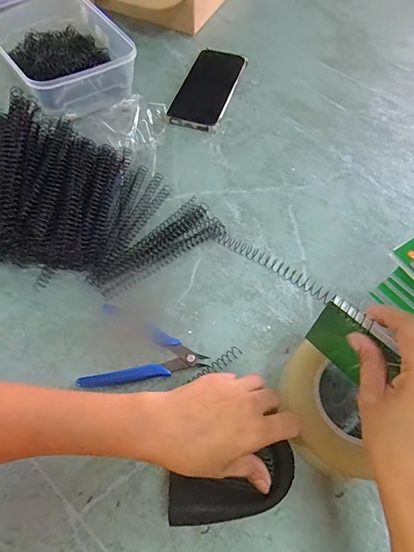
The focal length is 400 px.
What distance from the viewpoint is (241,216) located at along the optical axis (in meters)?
0.500

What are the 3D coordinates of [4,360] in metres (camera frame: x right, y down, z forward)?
(-0.209, 0.087, 0.409)

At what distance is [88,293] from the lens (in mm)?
443

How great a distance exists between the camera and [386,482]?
0.233m

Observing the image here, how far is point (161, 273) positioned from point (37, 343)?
0.495 feet

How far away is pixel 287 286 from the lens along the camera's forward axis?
45.0cm

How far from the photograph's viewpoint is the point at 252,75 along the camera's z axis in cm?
63.4

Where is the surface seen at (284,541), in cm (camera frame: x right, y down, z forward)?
(6.5, 22.3, 33.5)

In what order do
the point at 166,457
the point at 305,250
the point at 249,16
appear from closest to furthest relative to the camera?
the point at 166,457, the point at 305,250, the point at 249,16

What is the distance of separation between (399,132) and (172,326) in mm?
441

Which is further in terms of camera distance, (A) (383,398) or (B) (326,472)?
(B) (326,472)

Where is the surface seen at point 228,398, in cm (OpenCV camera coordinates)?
(1.6, 9.3, 30.2)

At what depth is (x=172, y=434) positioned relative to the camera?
27.5cm

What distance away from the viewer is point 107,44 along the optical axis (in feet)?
2.044

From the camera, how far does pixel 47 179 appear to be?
43.5cm

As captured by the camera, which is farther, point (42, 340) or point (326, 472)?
point (42, 340)

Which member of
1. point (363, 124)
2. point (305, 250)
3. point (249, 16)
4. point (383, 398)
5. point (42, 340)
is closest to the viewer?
point (383, 398)

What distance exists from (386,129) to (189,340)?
1.417 ft

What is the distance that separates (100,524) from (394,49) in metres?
0.791

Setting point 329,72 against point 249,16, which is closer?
point 329,72

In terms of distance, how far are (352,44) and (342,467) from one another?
0.656m

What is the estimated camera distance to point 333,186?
0.528 metres

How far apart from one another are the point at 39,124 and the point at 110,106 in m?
0.163
